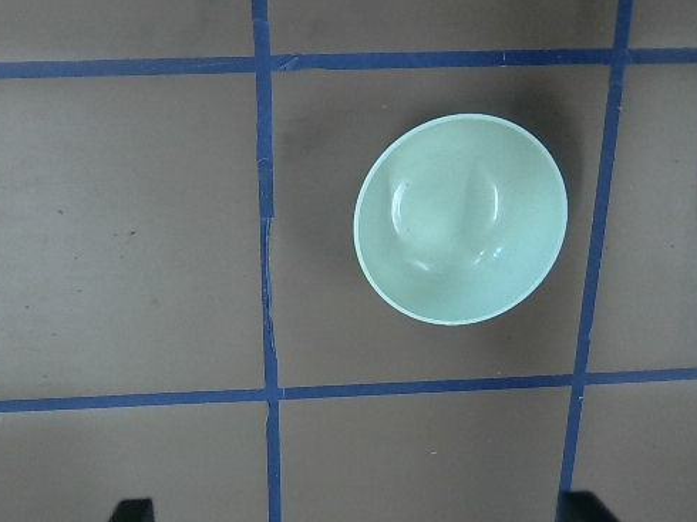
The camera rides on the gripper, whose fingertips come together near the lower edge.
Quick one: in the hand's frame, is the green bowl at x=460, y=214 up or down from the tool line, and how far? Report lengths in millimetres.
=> It's 64 mm up in the gripper's frame.
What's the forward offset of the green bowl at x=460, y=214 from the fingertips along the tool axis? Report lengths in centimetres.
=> 31.3 cm along the approach axis.
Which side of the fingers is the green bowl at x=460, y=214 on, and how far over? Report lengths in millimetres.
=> 97 mm right, approximately.
